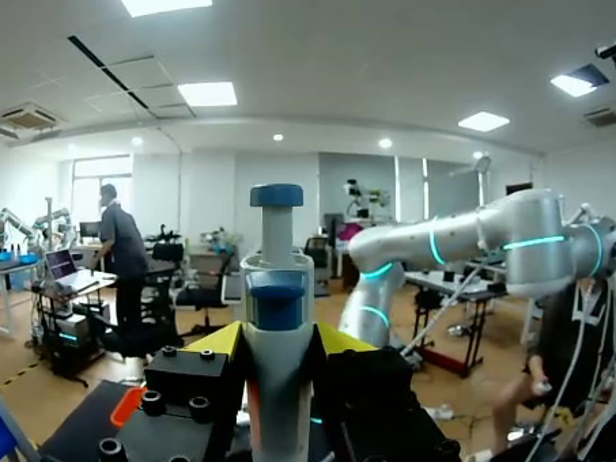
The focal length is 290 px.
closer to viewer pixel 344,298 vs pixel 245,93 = pixel 245,93
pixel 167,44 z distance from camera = 175 cm
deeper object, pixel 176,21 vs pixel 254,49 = pixel 254,49
